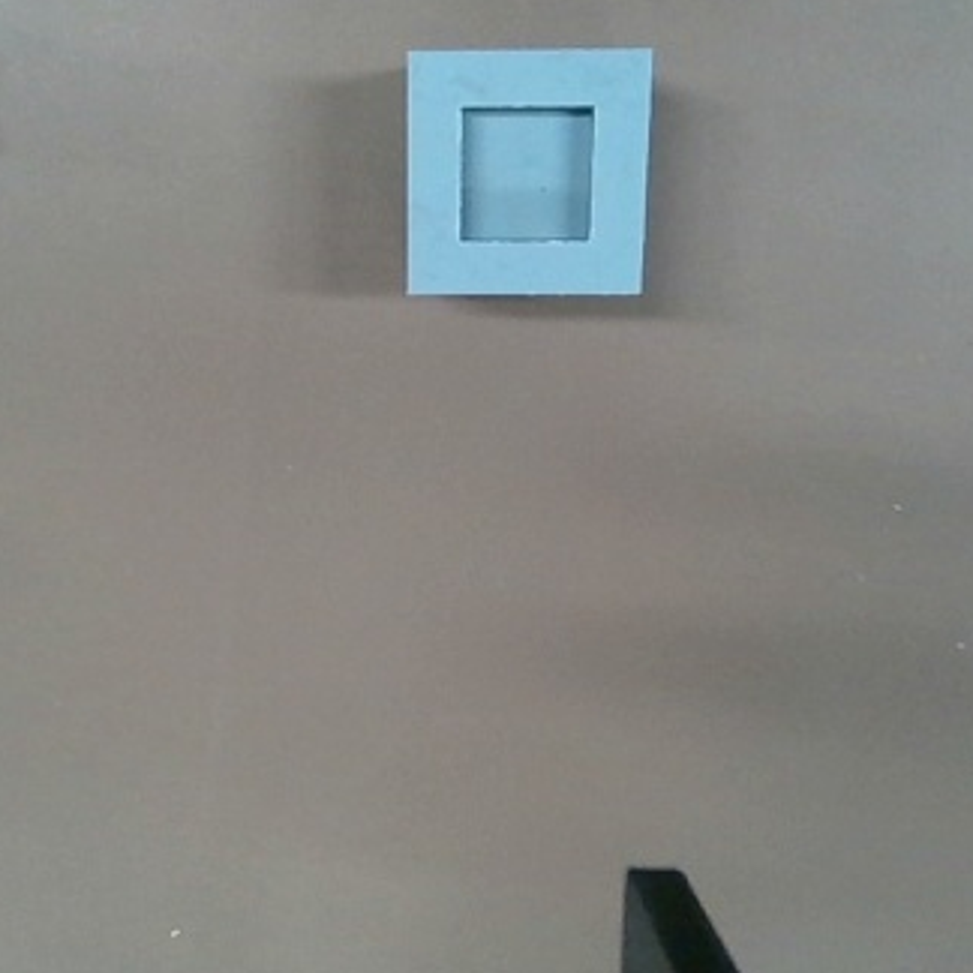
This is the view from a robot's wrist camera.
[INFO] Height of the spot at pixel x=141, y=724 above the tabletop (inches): 0
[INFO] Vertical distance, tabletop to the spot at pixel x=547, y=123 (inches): 3
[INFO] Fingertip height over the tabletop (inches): 15
